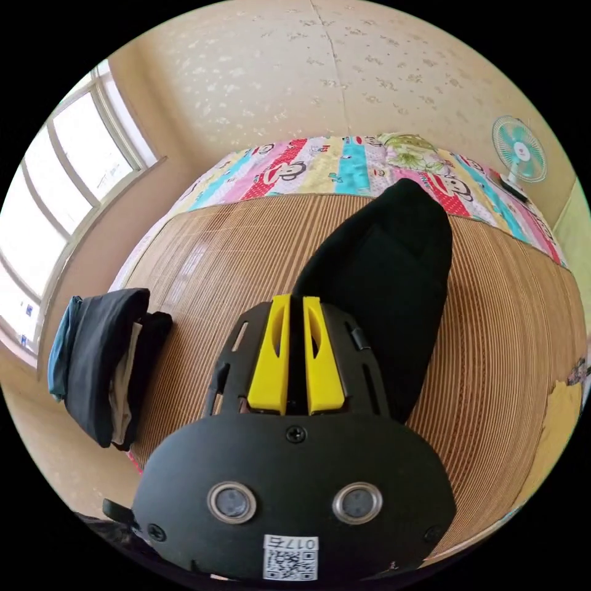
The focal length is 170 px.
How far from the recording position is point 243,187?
0.589 meters

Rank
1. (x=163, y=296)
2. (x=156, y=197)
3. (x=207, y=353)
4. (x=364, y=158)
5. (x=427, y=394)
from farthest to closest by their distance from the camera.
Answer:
(x=156, y=197), (x=364, y=158), (x=163, y=296), (x=207, y=353), (x=427, y=394)

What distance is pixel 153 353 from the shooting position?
0.291m

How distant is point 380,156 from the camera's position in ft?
1.786

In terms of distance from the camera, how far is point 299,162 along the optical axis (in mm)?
608

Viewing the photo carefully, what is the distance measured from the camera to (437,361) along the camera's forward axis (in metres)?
0.193

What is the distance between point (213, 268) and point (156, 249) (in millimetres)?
409

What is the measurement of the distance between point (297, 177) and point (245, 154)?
2.552ft

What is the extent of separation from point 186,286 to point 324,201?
0.417 meters

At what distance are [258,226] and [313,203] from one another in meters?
0.159

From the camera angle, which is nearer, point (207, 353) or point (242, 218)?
point (207, 353)

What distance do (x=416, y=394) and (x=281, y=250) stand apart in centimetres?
34.8

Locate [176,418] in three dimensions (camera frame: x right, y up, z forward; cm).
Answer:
(-21.5, -21.7, 23.0)

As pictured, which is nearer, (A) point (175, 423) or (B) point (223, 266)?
(A) point (175, 423)

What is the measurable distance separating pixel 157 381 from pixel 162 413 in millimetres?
68

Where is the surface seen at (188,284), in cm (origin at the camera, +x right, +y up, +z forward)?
(-26.1, 4.3, 38.2)

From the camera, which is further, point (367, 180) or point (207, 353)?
point (367, 180)

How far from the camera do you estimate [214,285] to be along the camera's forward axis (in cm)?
35.5

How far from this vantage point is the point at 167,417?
0.767 feet

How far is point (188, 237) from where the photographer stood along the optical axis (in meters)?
0.496

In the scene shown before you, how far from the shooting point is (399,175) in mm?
444

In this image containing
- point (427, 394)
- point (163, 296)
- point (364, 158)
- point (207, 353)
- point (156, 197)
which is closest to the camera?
point (427, 394)

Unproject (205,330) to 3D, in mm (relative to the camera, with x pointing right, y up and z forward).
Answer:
(-170, -56, 305)
